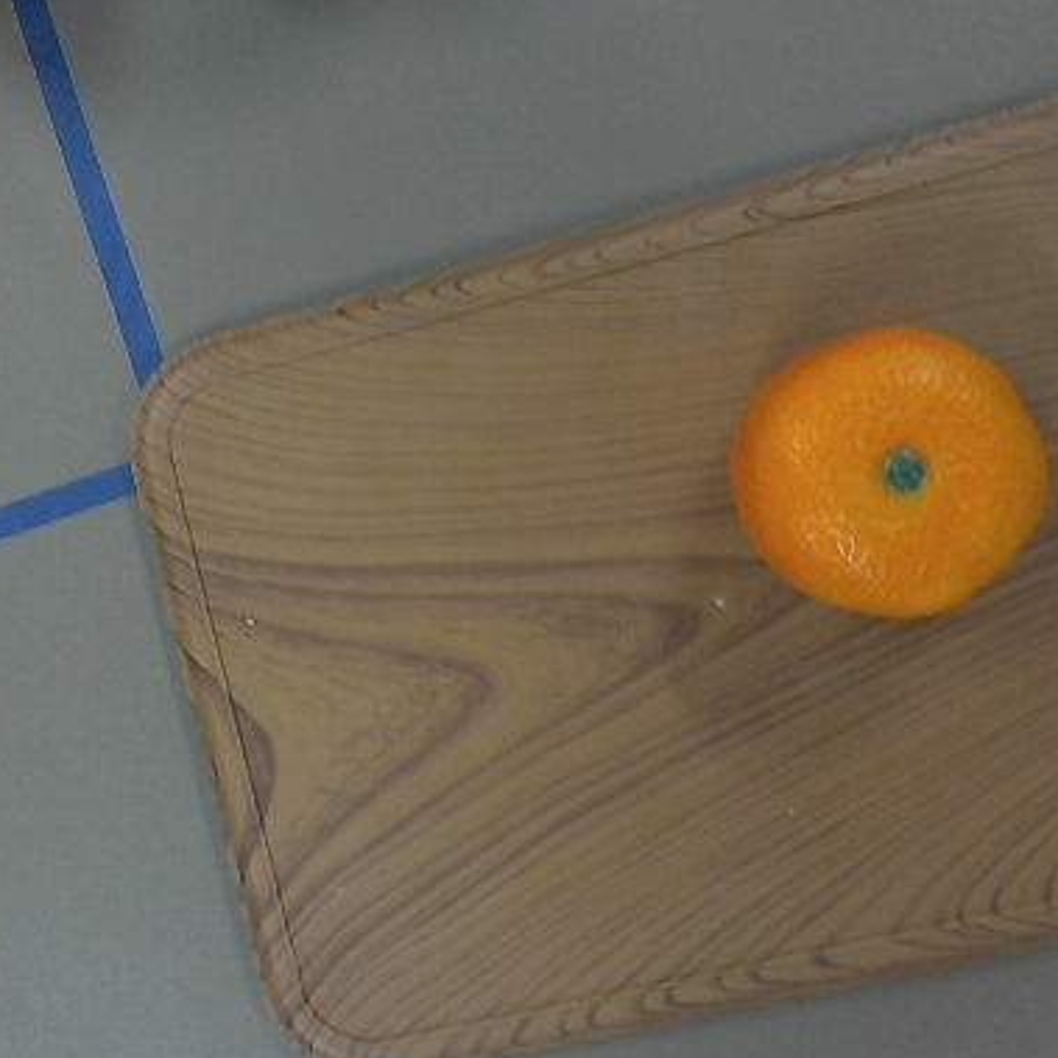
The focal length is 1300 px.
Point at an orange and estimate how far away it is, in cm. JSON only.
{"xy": [886, 462], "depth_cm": 29.4}
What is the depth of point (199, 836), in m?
0.38
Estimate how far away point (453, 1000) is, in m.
0.35
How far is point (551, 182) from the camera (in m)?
0.37
